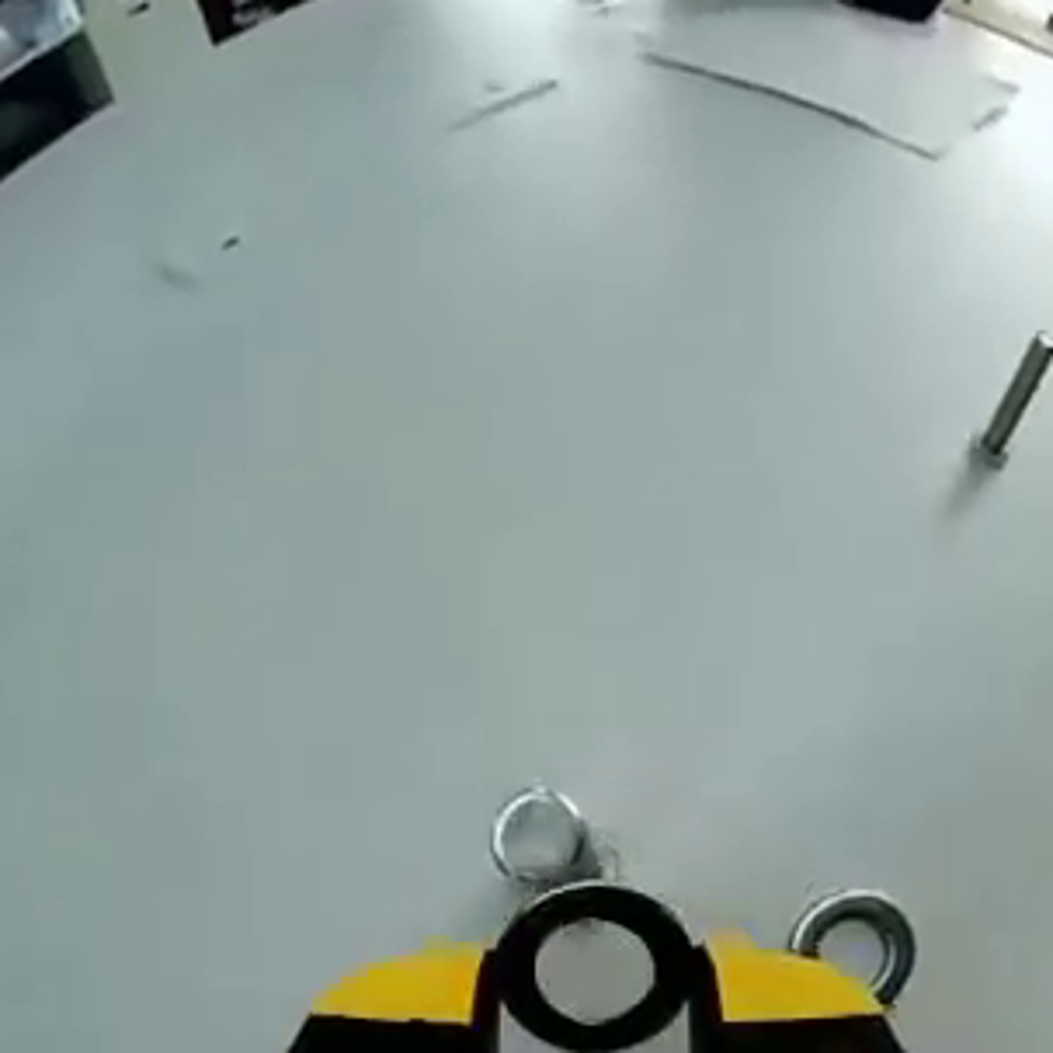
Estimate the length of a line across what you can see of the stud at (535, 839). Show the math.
Actual span ~ 1.9 cm
Opposite edges: (493, 852), (586, 825)
Apparent span = sqrt((586 - 493)**2 + (852 - 825)**2) = 97 px
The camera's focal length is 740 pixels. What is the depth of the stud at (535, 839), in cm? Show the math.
Distance = focal length * actual span / apparent span = 740 * 1.9 / 97 = 14.5 cm
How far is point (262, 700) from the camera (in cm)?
22.7
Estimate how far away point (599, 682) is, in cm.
22.1
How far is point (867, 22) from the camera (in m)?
0.497
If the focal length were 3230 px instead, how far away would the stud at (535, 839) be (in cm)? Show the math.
Distance = focal length * actual span / apparent span = 3230 * 1.9 / 97 = 63.3 cm
